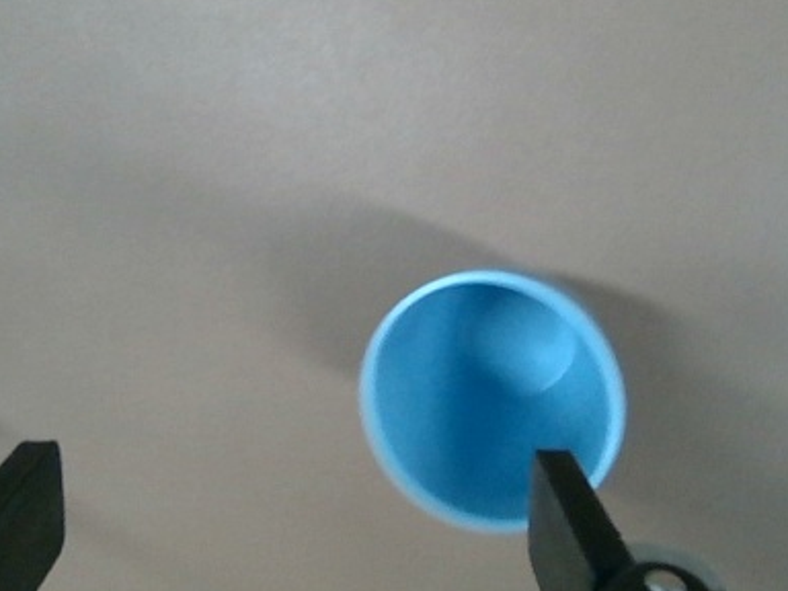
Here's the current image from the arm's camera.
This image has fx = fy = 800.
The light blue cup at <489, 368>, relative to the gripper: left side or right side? right
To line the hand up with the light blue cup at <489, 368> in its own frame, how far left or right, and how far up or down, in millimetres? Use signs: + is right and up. [72, -31]
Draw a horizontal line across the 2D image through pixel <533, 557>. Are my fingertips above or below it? above
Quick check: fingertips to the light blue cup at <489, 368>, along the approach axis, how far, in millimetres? 180
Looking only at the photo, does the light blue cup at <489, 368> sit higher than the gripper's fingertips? yes
